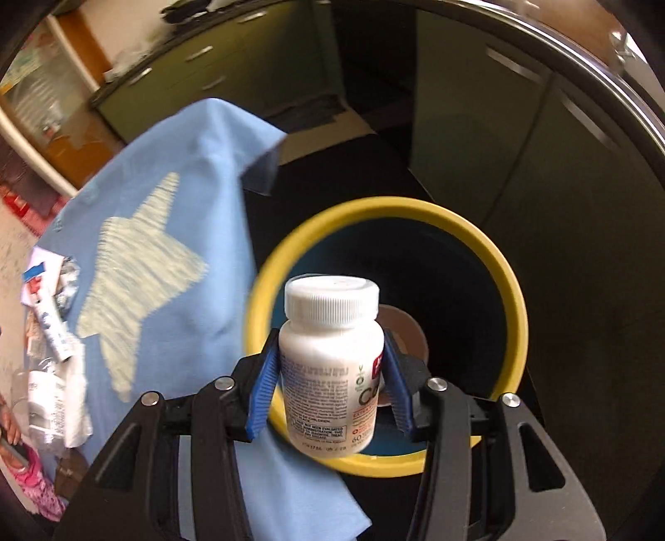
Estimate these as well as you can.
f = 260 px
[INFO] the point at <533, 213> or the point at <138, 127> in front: The point at <533, 213>.
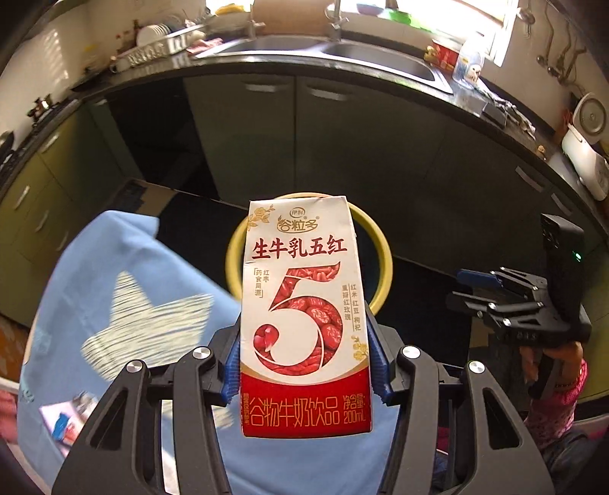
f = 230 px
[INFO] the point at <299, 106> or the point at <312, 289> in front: The point at <312, 289>.
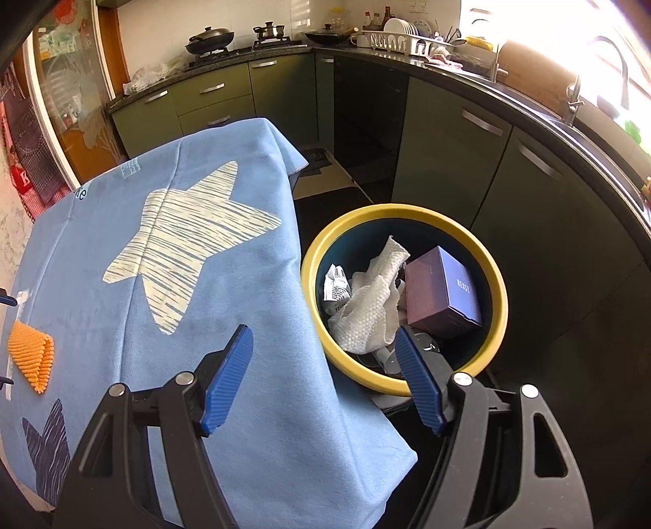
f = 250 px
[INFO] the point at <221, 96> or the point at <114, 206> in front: The point at <114, 206>.
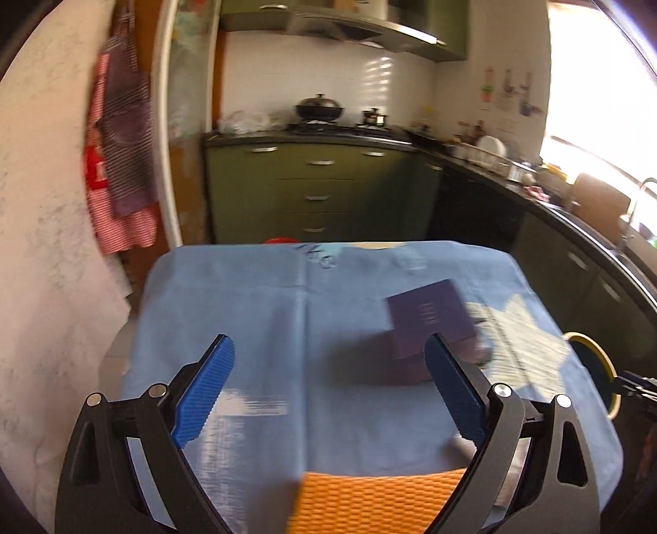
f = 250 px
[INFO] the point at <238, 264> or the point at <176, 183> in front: The point at <238, 264>.
